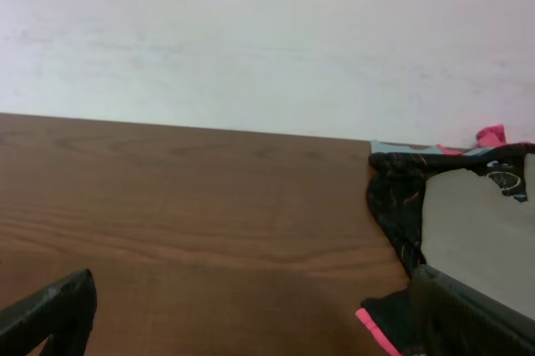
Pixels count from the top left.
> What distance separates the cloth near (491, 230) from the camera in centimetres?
35.5
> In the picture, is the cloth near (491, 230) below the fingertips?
no
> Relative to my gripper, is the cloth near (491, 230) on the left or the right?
right
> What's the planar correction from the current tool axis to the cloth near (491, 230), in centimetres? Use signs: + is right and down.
(26.8, 13.1)
